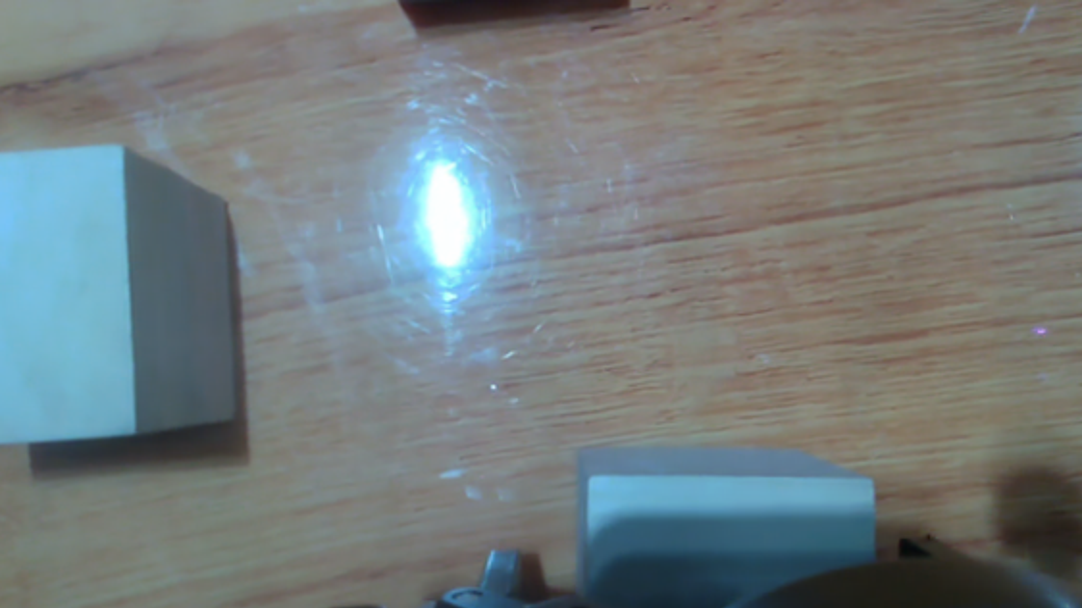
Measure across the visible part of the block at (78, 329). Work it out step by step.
True span ~ 6.0 cm
Edges: (67, 150), (85, 438)
Span in pixels = sqrt((85 - 67)**2 + (438 - 150)**2) = 289 px
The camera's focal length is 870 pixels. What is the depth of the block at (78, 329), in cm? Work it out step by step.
Distance from the camera = focal length * true span / span in pixels = 870 * 6.0 / 289 = 18.1 cm
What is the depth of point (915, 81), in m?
0.246
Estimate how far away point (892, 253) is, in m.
0.245
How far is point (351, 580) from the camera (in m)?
0.239
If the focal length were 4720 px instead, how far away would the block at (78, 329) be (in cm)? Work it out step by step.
Distance from the camera = focal length * true span / span in pixels = 4720 * 6.0 / 289 = 98.0 cm
